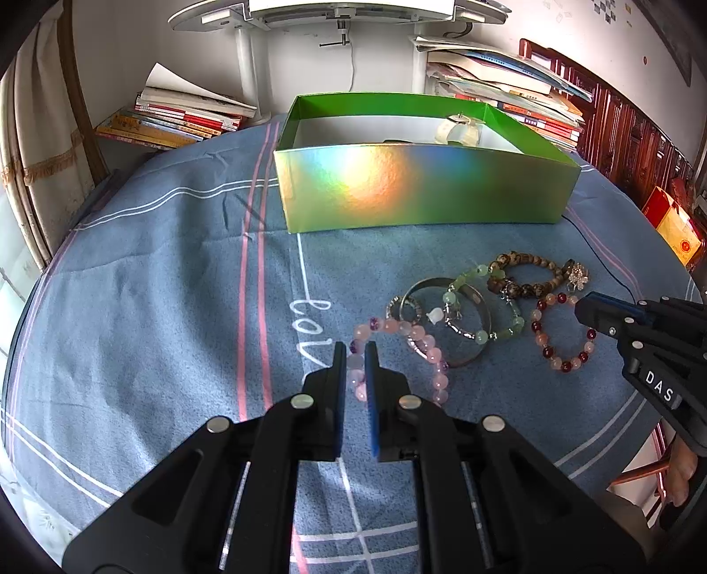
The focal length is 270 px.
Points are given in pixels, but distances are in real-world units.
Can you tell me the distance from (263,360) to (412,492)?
0.108 meters

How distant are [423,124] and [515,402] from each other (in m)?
0.352

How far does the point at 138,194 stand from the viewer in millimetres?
293

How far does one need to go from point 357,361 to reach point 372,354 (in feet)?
0.115

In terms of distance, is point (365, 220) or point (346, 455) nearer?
point (346, 455)

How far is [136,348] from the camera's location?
146 mm

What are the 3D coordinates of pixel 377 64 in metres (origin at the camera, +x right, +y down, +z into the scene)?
(0.053, -0.477, 0.459)

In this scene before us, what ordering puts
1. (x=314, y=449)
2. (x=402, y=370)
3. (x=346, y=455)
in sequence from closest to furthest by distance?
(x=314, y=449) → (x=346, y=455) → (x=402, y=370)

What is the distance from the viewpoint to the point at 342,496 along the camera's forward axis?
0.098m

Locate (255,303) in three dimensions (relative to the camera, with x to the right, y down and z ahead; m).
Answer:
(-0.065, 0.015, 0.173)

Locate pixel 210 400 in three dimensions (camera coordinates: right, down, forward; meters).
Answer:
(-0.080, 0.067, 0.127)

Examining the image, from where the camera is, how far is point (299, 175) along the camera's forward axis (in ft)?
0.568

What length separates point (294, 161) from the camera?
16.5 centimetres

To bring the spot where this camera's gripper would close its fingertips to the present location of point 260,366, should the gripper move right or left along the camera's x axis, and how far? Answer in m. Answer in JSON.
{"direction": "left", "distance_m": 0.052}

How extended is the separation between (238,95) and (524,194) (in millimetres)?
562

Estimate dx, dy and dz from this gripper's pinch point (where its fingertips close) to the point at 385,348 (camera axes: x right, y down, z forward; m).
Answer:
(0.019, 0.004, 0.021)

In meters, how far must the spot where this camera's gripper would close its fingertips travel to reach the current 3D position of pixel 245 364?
0.065

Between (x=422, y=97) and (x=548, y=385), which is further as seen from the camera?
(x=422, y=97)

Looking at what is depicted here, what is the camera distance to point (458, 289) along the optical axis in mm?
163

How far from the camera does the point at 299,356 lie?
14.8 cm

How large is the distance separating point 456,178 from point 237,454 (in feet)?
0.686

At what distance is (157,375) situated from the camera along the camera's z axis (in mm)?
134

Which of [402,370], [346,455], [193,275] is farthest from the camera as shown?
[193,275]

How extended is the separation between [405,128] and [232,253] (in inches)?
11.14

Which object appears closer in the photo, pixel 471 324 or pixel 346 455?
pixel 346 455

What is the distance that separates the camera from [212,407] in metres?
0.124

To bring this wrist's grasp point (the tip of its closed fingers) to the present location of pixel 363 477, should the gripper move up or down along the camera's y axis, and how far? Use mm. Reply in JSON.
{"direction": "down", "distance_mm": 59}
